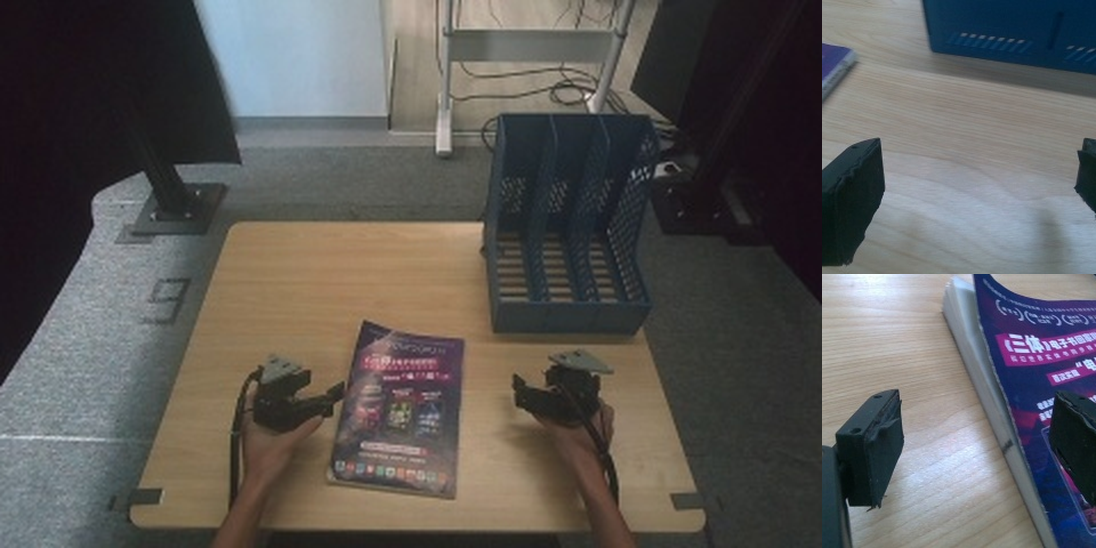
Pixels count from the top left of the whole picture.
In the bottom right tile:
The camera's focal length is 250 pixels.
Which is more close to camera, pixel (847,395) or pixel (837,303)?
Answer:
pixel (847,395)
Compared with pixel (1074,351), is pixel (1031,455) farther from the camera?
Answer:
no
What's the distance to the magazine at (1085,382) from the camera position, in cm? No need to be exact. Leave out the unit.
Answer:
18
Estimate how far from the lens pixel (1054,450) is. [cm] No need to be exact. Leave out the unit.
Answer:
10
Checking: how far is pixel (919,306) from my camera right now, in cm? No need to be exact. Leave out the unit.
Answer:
20
